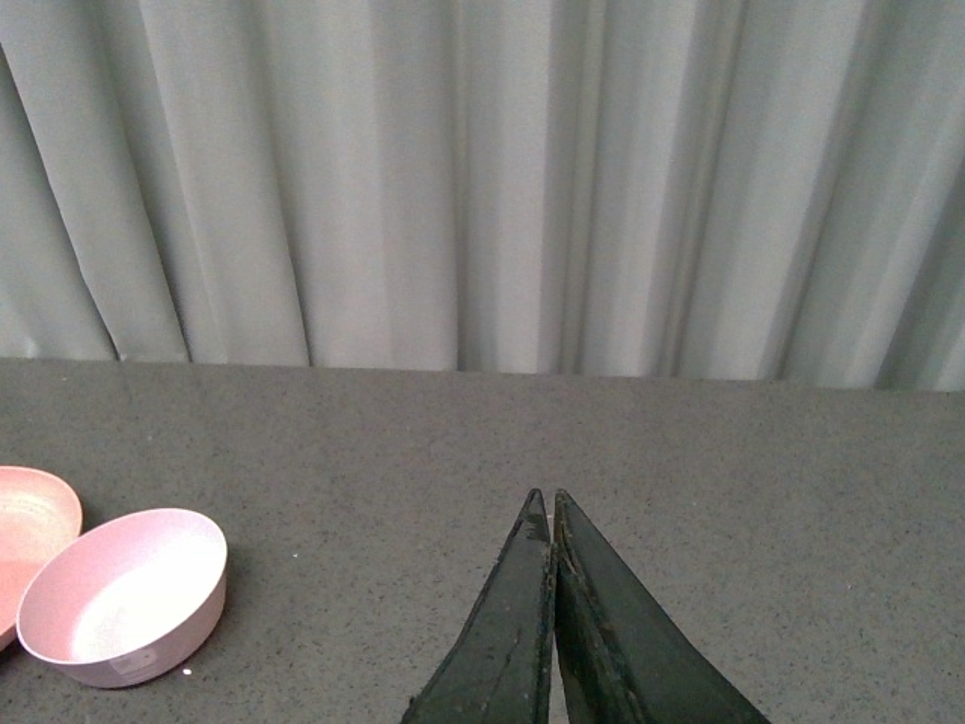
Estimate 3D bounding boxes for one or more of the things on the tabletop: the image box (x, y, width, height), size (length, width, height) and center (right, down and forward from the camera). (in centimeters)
1. pink bowl: [17, 508, 211, 180]; [12.0, 11.7, 5.1]; [-23.0, 16.0, 39.5] cm

